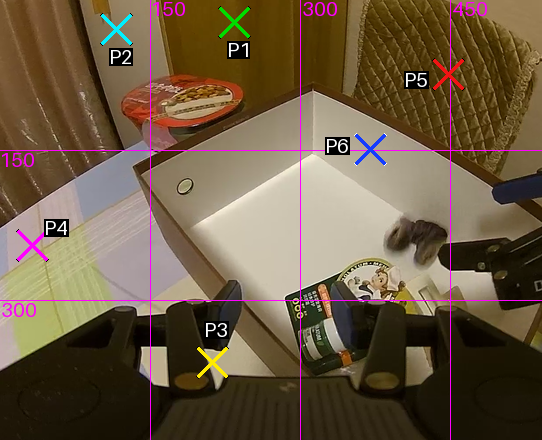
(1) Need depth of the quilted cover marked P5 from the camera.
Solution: 55.7cm
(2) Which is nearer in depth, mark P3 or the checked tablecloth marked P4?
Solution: Mark P3
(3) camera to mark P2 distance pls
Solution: 66.3cm
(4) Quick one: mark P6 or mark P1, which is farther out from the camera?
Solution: Mark P1
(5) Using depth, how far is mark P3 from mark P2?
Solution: 80.1cm
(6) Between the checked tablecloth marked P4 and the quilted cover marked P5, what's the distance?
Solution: 81.1cm
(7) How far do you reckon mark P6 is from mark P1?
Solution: 39.2cm
